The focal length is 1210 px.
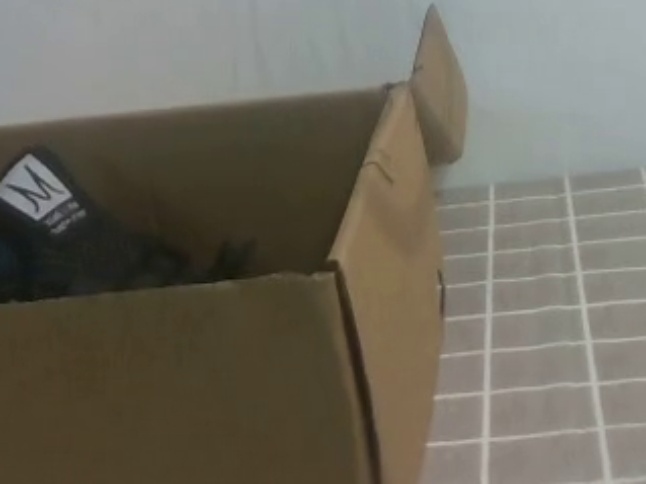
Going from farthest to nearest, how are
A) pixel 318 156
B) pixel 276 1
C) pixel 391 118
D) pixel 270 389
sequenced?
pixel 276 1, pixel 318 156, pixel 391 118, pixel 270 389

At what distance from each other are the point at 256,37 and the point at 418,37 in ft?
0.33

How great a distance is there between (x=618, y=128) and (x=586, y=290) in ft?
0.57

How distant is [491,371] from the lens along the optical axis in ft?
1.84

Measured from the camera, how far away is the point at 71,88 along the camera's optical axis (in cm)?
79.5

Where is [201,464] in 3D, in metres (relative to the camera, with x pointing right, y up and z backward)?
(-0.041, -0.075, -0.419)

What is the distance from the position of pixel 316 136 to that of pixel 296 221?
4.5cm

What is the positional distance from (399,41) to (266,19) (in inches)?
3.29

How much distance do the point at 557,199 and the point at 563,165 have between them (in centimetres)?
3.5

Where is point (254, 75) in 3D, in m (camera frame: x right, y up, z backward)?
(-0.043, 0.105, -0.773)

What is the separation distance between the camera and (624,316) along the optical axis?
23.18 inches

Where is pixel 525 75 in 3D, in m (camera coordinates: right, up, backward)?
(0.126, 0.104, -0.750)

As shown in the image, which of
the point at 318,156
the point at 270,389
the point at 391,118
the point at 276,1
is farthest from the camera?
the point at 276,1

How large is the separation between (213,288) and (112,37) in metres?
0.42

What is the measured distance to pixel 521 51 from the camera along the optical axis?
0.74 metres

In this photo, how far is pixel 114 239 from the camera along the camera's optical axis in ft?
1.87

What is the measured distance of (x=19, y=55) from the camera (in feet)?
2.59

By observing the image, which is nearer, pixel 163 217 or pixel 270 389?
pixel 270 389

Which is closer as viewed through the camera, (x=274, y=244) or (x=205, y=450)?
(x=205, y=450)

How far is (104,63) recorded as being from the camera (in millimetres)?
784

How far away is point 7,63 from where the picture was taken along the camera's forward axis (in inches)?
31.26

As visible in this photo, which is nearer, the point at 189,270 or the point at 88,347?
the point at 88,347

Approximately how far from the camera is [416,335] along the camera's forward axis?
0.51 m
